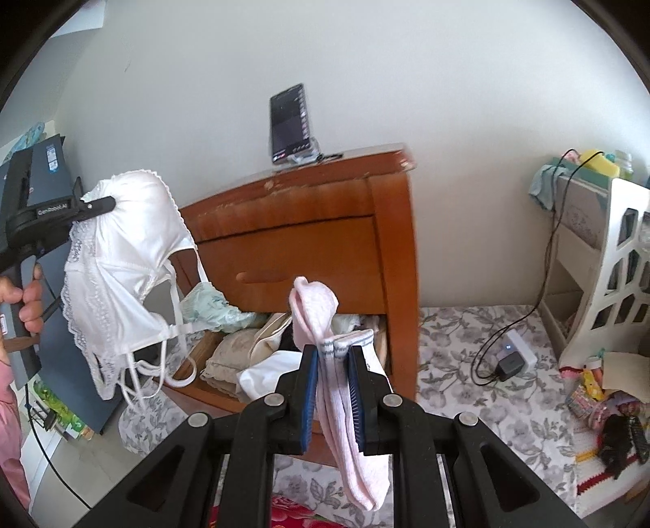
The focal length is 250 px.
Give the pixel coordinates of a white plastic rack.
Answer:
(609, 264)

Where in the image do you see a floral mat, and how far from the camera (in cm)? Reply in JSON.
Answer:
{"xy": [488, 366], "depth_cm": 50.6}

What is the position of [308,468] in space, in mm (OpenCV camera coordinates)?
(-43, 372, 418)

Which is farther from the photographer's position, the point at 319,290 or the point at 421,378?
the point at 421,378

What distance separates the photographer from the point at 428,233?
64.8cm

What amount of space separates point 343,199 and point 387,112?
1.374 feet

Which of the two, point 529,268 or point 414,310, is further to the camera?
point 529,268

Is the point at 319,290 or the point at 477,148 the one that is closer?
the point at 319,290

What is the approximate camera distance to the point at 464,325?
63.2 centimetres

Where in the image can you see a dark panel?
(49,284)

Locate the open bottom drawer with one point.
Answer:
(203, 390)

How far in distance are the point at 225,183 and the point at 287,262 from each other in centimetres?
57.1

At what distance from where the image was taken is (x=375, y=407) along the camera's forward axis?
7.5 centimetres

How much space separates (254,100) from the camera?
55.8cm

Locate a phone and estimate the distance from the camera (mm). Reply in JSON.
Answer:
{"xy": [289, 124], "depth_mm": 347}

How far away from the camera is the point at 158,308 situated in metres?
1.358

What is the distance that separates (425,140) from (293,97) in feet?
1.146

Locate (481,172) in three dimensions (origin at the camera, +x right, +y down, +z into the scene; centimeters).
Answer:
(38.6, -28.9, 50.7)

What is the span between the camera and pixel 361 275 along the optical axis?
1.087ft

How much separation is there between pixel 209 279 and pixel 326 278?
22.6 cm

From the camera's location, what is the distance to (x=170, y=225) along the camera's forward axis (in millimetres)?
237

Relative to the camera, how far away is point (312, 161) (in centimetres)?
35.8
